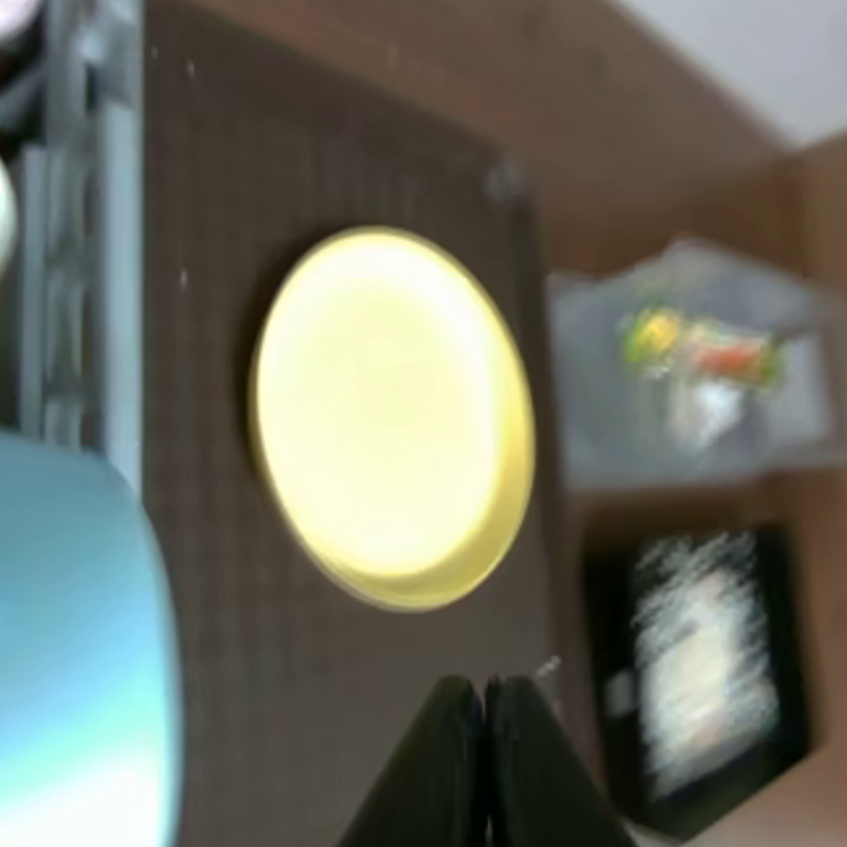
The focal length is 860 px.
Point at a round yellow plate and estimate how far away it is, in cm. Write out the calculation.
Position in the image: (394, 428)
Endpoints: (393, 232), (393, 607)
Size in the image = 607 - 232 = 375 px
Physical size: about 18.8 cm
Distance from the camera = focal length * physical size / size in the image = 860 * 18.8 / 375 = 43.1 cm
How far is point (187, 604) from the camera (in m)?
0.336
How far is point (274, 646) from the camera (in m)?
0.363
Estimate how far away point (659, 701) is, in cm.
58.3
